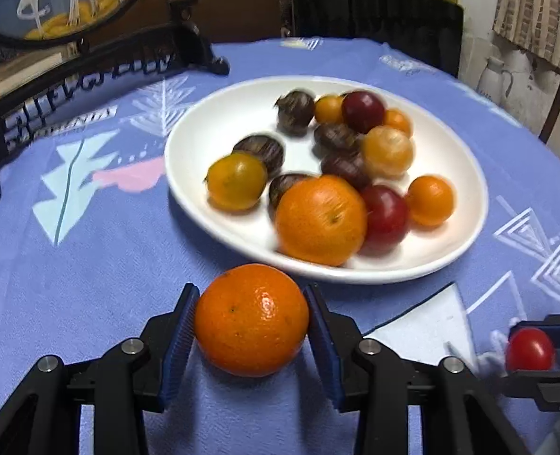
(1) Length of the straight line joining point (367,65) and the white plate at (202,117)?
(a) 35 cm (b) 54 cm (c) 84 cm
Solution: (a)
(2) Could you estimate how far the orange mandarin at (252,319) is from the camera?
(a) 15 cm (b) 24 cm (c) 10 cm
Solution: (c)
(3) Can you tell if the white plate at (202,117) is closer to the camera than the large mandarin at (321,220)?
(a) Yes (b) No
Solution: (b)
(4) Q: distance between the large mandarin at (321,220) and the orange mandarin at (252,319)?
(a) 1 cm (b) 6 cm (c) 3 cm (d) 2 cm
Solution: (b)
